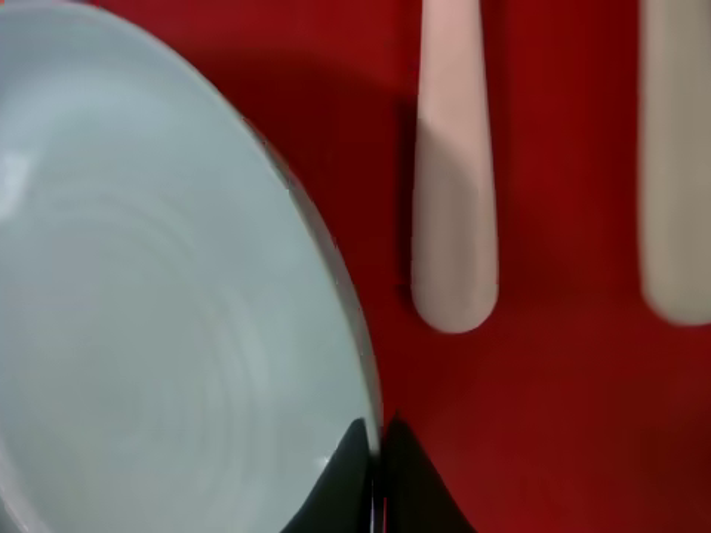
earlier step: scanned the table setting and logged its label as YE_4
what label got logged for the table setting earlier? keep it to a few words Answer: it was YE_4
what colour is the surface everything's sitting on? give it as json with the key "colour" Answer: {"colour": "red"}
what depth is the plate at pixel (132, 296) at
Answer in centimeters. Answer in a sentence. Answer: From the viewpoint of this photo, the plate at pixel (132, 296) is 14.7 cm away.
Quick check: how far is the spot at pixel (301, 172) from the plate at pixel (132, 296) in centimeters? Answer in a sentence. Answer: A string stretched from the spot at pixel (301, 172) to the plate at pixel (132, 296) would measure 6.4 cm.
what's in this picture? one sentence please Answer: a gripper is at the edge of a pale, shiny round dish on a red surface, with two light-coloured handle-like things to the right.
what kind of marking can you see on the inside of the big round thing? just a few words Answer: faint curved rings
